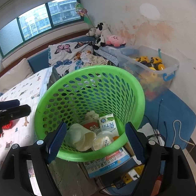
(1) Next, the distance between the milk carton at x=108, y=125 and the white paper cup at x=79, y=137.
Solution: 5.8 inches
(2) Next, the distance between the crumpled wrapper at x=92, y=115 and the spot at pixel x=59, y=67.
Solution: 35.0 inches
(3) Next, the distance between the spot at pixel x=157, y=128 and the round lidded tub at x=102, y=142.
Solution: 13.8 inches
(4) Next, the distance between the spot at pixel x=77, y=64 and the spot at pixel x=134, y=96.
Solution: 37.4 inches
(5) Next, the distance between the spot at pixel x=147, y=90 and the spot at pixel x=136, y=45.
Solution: 19.3 inches
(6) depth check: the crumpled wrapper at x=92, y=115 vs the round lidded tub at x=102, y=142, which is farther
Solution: The crumpled wrapper
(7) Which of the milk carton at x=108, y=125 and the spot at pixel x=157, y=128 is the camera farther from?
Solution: The spot at pixel x=157, y=128
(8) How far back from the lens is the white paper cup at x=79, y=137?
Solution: 9.6 inches
